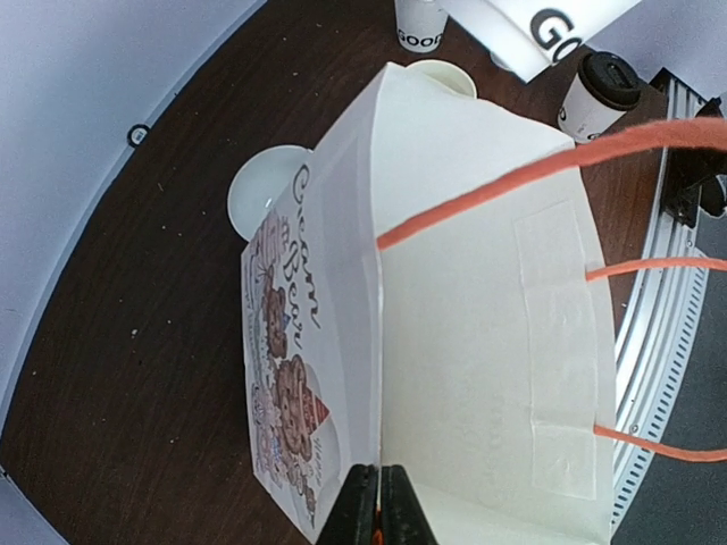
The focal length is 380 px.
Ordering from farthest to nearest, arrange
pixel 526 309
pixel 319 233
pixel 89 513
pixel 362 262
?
pixel 89 513
pixel 526 309
pixel 319 233
pixel 362 262

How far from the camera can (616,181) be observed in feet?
1.456

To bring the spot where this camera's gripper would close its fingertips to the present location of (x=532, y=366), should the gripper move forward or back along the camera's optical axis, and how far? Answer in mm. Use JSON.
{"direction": "forward", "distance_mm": 109}

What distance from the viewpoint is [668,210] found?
16.83 inches

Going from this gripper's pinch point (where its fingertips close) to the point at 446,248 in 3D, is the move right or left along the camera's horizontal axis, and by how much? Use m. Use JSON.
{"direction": "right", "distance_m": 0.040}

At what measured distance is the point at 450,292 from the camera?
0.212 metres

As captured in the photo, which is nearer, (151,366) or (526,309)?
(526,309)

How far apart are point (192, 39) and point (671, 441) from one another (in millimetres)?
912

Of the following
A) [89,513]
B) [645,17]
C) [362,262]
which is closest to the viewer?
[362,262]

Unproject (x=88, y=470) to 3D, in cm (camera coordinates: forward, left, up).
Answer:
(37.3, 38.4, -25.1)

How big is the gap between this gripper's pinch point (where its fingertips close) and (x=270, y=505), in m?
0.359

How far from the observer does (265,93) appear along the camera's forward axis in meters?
0.478

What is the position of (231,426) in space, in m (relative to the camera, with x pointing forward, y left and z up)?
(0.389, 0.160, -0.160)

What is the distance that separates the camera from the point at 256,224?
0.404 m

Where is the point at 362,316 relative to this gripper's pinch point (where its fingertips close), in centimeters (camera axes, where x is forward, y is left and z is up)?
(0.9, 0.4, 4.4)

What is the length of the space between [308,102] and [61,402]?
54.2cm

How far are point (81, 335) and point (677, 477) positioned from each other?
0.827m

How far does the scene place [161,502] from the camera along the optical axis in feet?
1.206

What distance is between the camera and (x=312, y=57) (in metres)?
0.491

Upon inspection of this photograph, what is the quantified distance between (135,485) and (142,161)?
1.443ft

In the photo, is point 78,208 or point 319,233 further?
point 78,208

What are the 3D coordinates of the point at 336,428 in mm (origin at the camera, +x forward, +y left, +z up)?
(110, 11, -44)

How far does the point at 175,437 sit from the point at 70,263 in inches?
11.69

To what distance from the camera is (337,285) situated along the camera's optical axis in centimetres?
11.5

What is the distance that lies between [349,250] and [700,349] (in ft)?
1.789

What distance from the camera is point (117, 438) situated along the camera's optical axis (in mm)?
384
